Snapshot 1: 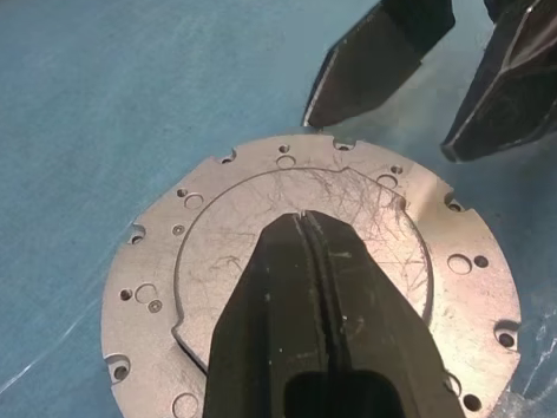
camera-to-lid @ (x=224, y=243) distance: 0.120 metres
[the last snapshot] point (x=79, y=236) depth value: 0.172 metres
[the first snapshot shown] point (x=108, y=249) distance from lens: 0.166 metres
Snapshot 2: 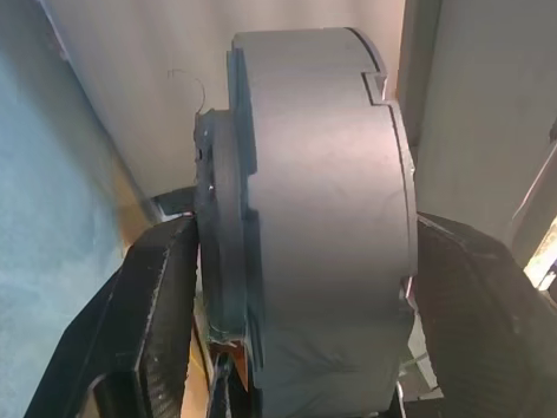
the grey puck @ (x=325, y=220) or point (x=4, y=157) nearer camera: the grey puck @ (x=325, y=220)
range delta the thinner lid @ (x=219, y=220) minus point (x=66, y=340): 0.027 metres
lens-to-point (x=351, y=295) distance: 0.087 metres
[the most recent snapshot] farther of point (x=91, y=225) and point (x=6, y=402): point (x=91, y=225)
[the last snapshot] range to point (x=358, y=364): 0.099 metres
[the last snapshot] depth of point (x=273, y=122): 0.089 metres
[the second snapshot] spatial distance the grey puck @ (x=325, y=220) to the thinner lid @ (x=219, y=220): 0.022 metres
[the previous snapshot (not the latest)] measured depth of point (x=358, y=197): 0.127 metres
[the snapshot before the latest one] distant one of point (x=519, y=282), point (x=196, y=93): point (x=196, y=93)
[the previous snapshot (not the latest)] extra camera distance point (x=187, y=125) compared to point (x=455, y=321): 0.099 metres
